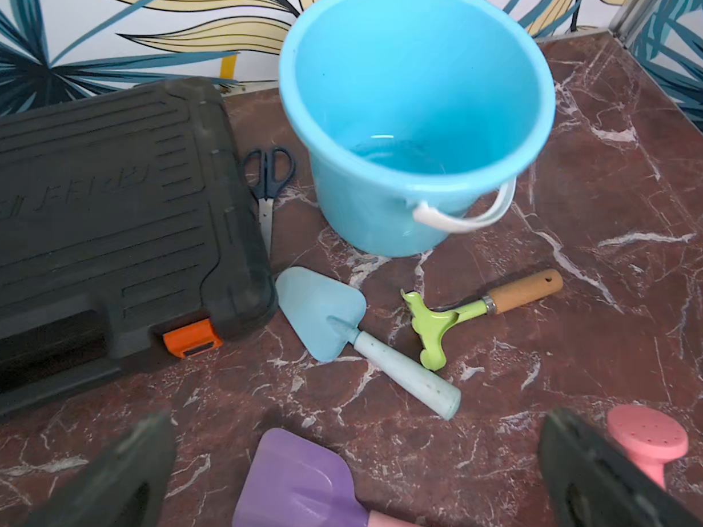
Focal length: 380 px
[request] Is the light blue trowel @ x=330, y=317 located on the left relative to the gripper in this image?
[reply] yes
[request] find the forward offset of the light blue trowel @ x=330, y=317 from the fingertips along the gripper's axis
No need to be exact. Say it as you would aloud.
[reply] twenty-three centimetres
